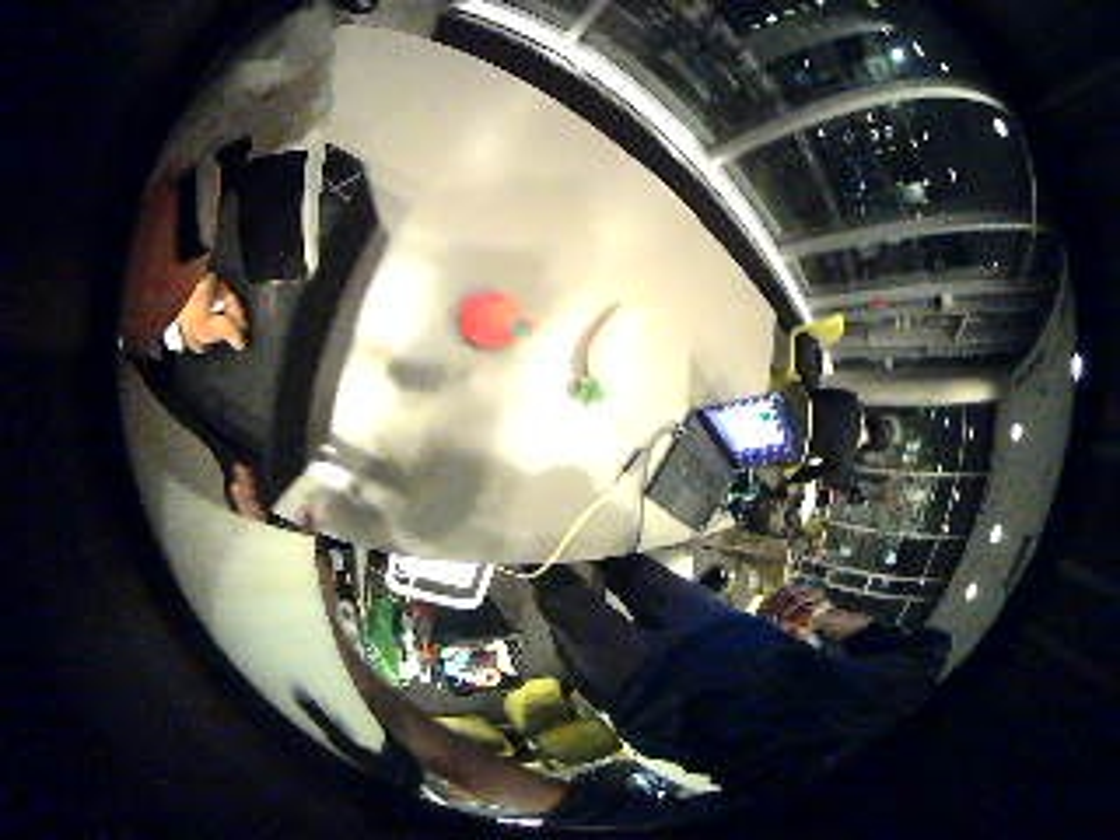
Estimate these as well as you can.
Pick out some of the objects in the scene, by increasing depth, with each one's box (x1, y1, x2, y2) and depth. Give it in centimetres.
red tomato: [458, 290, 528, 350], 33.3 cm
laptop: [648, 392, 805, 532], 70.6 cm

